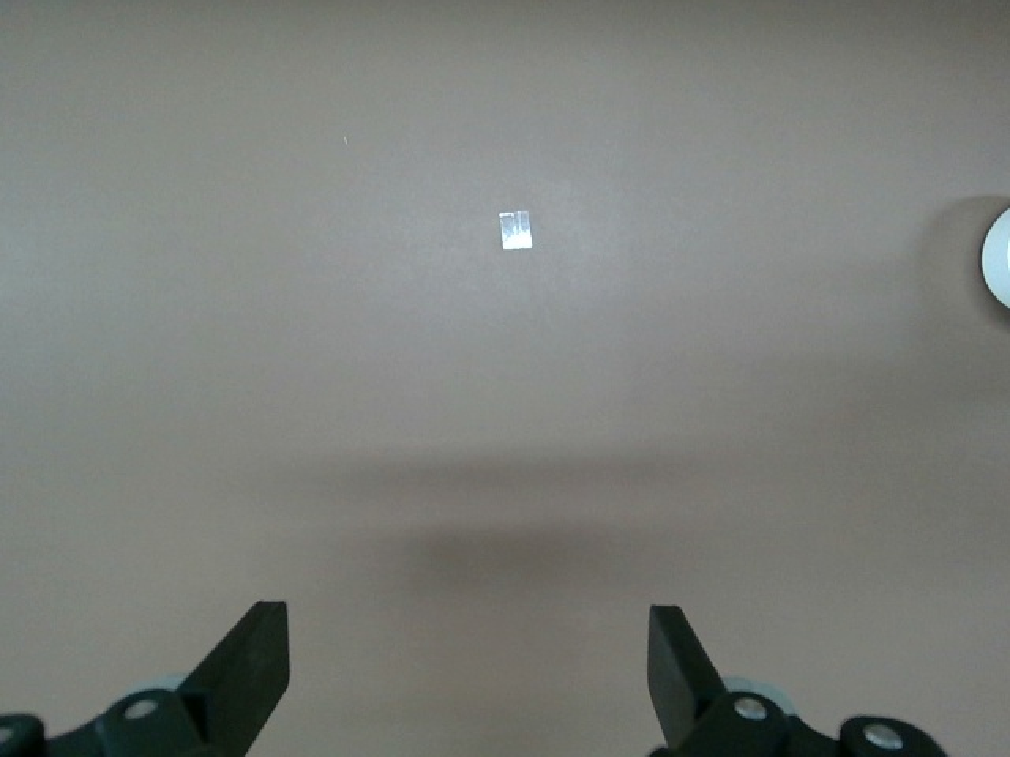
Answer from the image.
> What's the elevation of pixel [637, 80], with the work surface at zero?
It's 0 mm up.
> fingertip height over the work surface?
I'd estimate 365 mm.
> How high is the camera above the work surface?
It's 522 mm up.
